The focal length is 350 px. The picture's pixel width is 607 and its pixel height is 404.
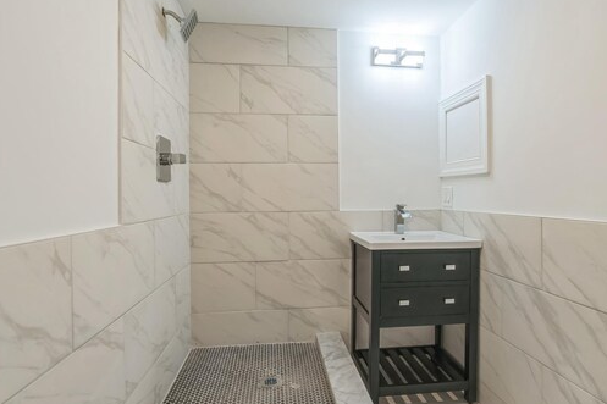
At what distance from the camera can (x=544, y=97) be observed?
4.59ft

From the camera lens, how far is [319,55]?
7.37 ft

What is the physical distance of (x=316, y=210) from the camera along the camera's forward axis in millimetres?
2264

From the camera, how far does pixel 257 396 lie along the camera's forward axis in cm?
166

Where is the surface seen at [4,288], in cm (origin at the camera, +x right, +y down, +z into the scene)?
(-58, 17, 72)

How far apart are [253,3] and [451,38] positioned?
4.09 feet

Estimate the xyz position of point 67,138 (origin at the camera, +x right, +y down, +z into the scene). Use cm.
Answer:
(-62, -17, 94)

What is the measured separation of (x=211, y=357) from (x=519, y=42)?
232 cm

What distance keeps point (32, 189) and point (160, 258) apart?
2.90 ft

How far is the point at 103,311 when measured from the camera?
109cm

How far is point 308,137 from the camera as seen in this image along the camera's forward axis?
2252 millimetres

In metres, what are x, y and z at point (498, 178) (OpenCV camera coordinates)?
(0.99, -0.12, 1.71)

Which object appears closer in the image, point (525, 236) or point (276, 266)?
point (525, 236)

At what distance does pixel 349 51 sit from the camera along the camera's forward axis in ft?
7.45

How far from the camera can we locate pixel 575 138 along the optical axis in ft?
4.08

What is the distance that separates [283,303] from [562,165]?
1.68 meters

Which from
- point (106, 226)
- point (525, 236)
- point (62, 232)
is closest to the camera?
point (62, 232)

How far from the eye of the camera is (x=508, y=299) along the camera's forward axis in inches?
62.8

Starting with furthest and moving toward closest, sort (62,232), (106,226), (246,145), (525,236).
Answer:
(246,145), (525,236), (106,226), (62,232)

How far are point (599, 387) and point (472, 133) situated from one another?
129 centimetres

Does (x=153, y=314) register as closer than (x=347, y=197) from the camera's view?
Yes

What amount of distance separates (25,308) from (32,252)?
0.38ft

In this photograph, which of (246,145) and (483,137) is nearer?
(483,137)
